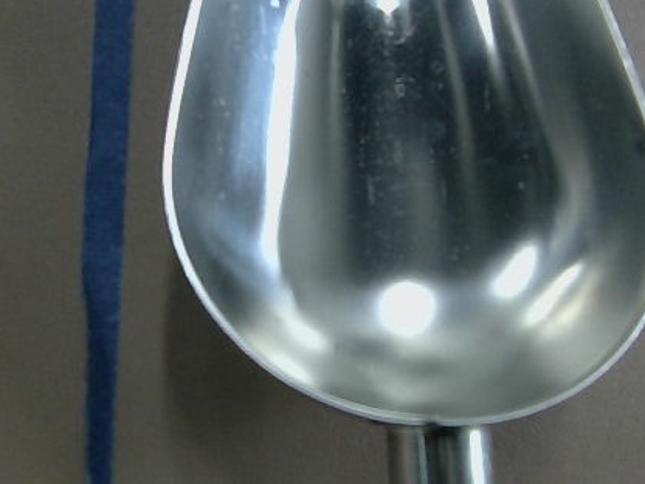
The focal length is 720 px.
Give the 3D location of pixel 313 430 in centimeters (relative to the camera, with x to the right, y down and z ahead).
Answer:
(-0.2, 4.5, 17.2)

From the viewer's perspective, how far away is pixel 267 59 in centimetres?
16.5

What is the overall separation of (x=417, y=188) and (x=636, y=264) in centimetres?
5.0

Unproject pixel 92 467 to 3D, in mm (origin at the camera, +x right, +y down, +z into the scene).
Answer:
(-54, 53, 169)

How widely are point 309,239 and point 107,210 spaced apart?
54mm

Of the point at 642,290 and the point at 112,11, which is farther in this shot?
the point at 112,11

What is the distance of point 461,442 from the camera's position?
159mm

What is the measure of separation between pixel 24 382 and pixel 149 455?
34 millimetres

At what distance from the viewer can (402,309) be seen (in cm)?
15.4

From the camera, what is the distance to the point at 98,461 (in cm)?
16.9

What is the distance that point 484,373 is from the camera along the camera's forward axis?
14.7 cm

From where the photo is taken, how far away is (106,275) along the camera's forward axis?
17.4 cm

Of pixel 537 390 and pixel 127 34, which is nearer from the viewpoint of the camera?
pixel 537 390

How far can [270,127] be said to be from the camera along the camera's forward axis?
161mm

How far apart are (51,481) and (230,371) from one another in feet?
0.157

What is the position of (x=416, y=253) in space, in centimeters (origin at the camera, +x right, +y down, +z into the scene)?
(2.1, 0.3, 15.8)

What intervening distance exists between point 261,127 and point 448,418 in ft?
0.244

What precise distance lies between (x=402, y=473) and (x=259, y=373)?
41 mm

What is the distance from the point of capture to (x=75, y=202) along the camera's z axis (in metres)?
0.176

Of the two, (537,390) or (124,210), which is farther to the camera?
(124,210)

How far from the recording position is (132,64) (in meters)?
0.180
